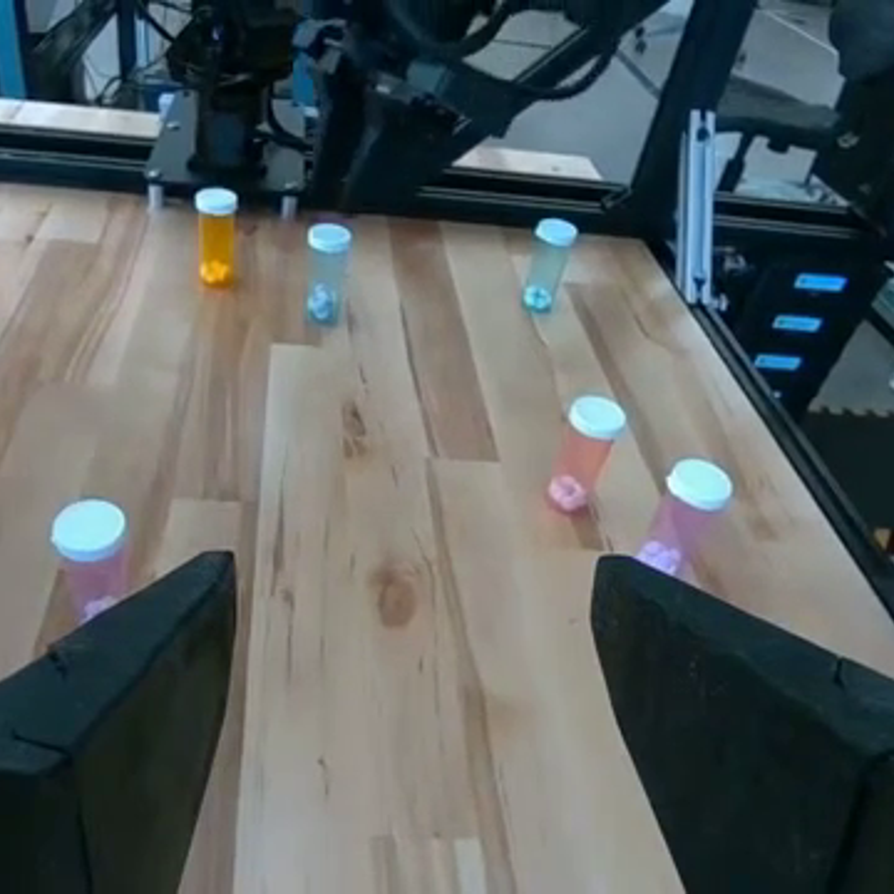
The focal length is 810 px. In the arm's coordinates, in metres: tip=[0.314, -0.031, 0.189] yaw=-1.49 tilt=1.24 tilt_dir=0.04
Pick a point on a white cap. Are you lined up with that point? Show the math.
White cap: at (90, 522)
Spot straight below the gripper: below the picture
Offset right in the picture ≈ -0.098 m
Offset up in the picture ≈ 0.149 m
Picture right, in the arm's axes = (cos(yaw), sin(yaw)) = (cos(-1.49), sin(-1.49)) = (0.081, -0.997)
Picture up, in the arm's axes = (-sin(yaw), cos(yaw)) = (0.997, 0.081)
Move = offset right × picture right + offset up × picture up = -0.098 × (0.081, -0.997) + 0.149 × (0.997, 0.081) = (0.141, 0.110) m
New position = tip + move = (0.314, -0.031) + (0.141, 0.110) = (0.455, 0.079) m
Distance to move = √(0.141² + 0.110²) = 0.179 m
Lined up (within 0.02 m)? 0.179 ≥ 0.02, so no
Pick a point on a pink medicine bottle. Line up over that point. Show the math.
Pink medicine bottle: at (597, 420)
Spot straight below the gripper: below the picture
Offset right in the picture ≈ 0.122 m
Offset up in the picture ≈ 0.244 m
Picture right, in the arm's axes = (cos(yaw), sin(yaw)) = (cos(-1.49), sin(-1.49)) = (0.081, -0.997)
Picture up, in the arm's axes = (-sin(yaw), cos(yaw)) = (0.997, 0.081)
Move = offset right × picture right + offset up × picture up = 0.122 × (0.081, -0.997) + 0.244 × (0.997, 0.081) = (0.253, -0.102) m
New position = tip + move = (0.314, -0.031) + (0.253, -0.102) = (0.567, -0.133) m
Distance to move = √(0.253² + (-0.102)²) = 0.273 m
Lined up already (within 0.02 m)? 0.273 ≥ 0.02, so no
